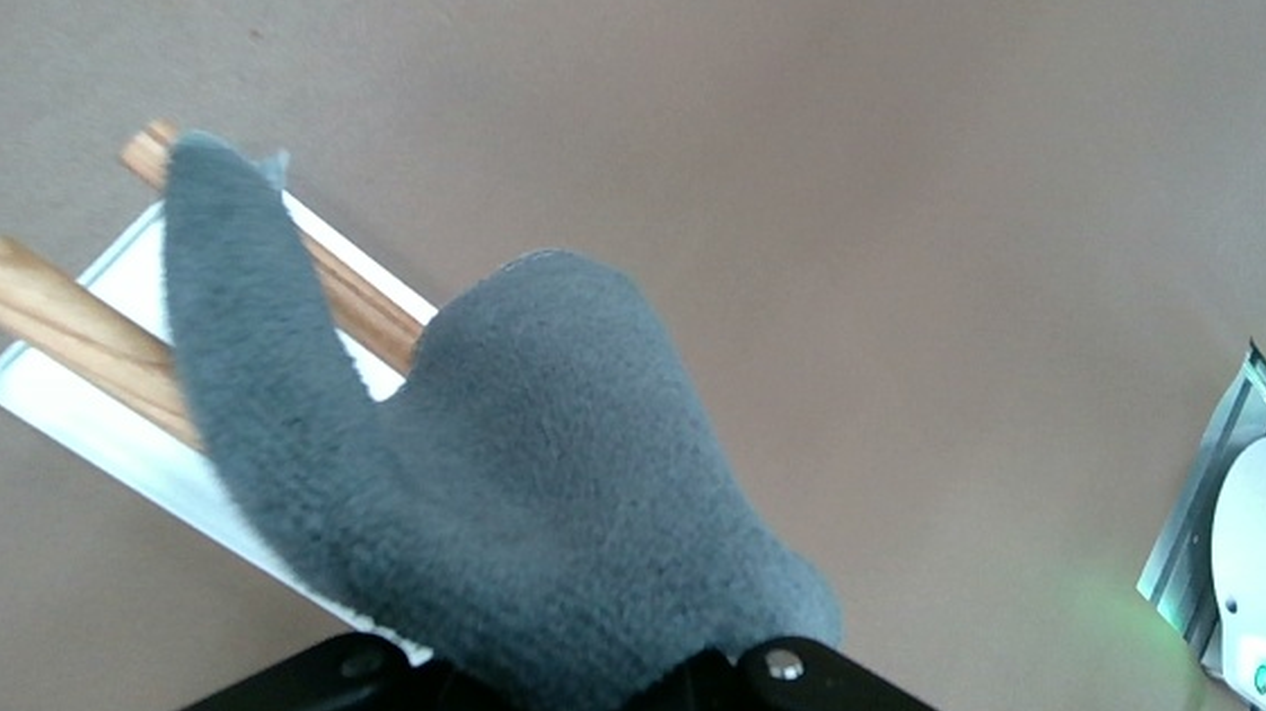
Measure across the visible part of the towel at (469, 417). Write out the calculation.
True size ≈ 7.2 cm
Edges: (267, 545), (648, 304)
Size in the image = √((648 − 267)² + (545 − 304)²) = 451 px
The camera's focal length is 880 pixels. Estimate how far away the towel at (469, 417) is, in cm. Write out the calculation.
Depth = focal length × true size ÷ size in the image = 880 × 7.2 ÷ 451 = 14.0 cm
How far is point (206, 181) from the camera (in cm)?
15.4
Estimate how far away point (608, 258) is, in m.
0.37
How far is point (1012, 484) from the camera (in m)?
0.46
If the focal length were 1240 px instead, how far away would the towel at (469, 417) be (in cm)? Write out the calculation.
Depth = focal length × true size ÷ size in the image = 1240 × 7.2 ÷ 451 = 19.8 cm
